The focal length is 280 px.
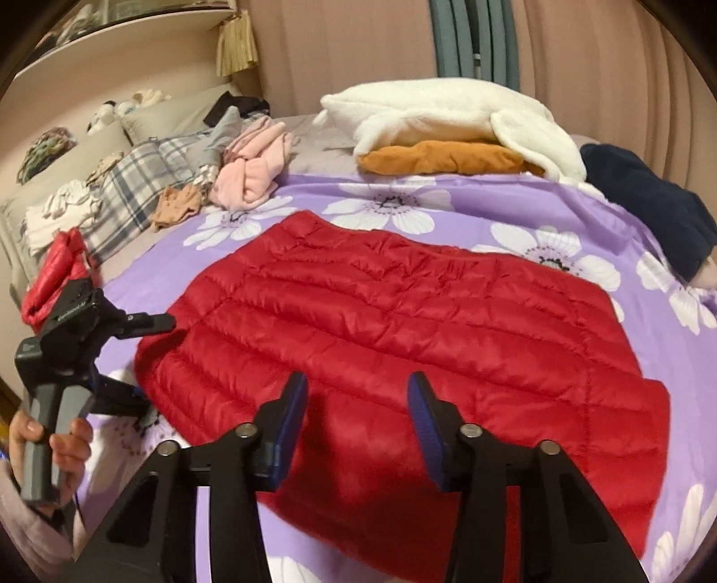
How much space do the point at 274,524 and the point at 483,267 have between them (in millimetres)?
251

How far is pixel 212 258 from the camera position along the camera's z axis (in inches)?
17.11

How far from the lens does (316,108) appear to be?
3.880 feet

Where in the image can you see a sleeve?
(57,272)

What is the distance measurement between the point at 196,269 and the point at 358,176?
35.7cm

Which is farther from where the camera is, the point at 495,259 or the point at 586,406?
the point at 495,259

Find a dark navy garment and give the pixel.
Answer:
(650,197)

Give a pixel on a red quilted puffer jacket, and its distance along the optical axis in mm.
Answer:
[404, 322], 170 mm

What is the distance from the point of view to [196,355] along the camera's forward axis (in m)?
0.17

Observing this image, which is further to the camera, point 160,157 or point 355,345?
point 160,157

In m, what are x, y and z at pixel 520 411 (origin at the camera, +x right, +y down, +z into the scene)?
(0.082, 0.053, 0.116)

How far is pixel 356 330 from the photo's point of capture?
17.0cm

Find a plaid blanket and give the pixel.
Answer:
[131, 187]

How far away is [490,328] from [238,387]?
15.9 centimetres

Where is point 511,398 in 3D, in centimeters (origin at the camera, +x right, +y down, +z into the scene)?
(8.1, 4.7, 12.4)

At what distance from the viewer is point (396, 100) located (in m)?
0.41

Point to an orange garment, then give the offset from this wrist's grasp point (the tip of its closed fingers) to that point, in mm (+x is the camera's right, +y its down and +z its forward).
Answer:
(439,157), offset (140, -296, 283)

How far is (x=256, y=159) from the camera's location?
0.57 m

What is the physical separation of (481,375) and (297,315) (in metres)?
0.12

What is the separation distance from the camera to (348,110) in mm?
452

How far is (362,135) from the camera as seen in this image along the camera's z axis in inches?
17.81

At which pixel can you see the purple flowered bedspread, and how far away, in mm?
(515, 202), 374 mm

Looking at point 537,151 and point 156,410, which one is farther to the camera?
point 537,151
